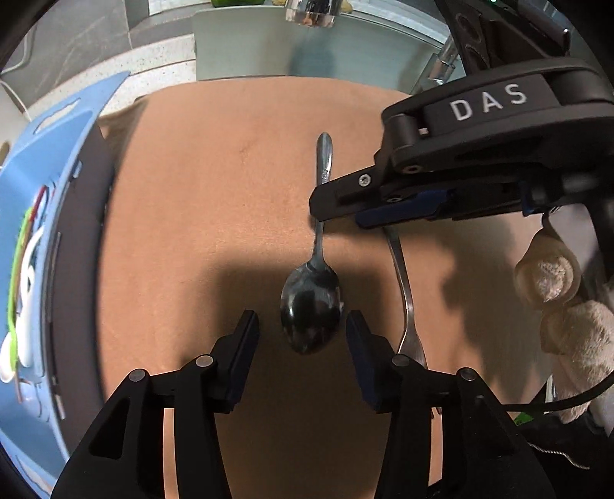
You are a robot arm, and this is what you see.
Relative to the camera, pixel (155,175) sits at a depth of 14.6 cm.
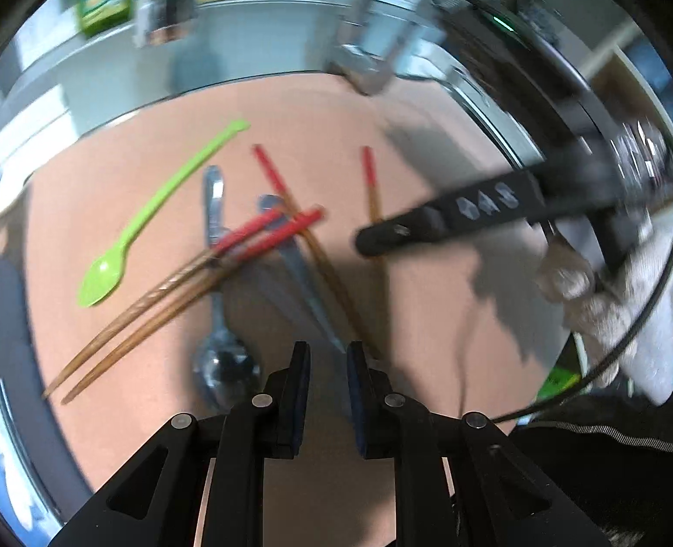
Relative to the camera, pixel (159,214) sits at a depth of 14.2 cm.
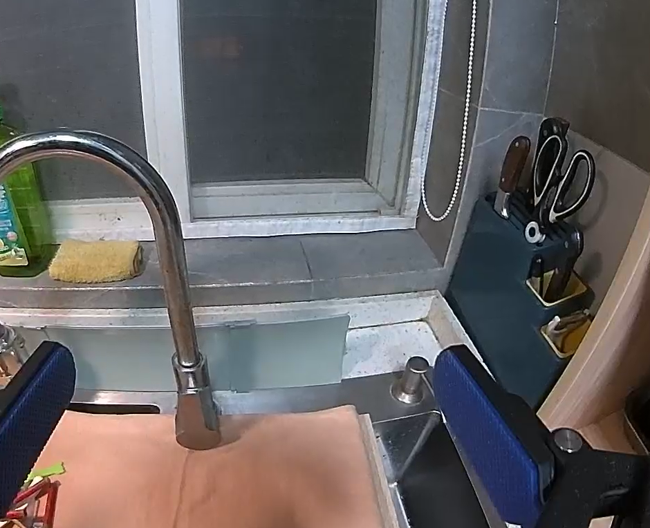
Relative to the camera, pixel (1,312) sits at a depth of 48.4 cm.
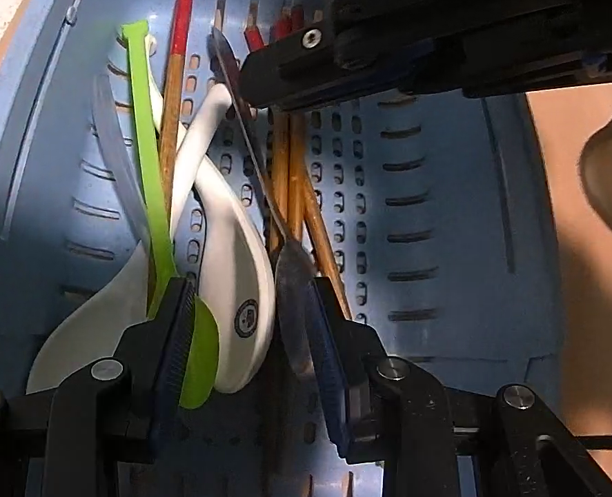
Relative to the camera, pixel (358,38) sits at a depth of 8.7 cm.
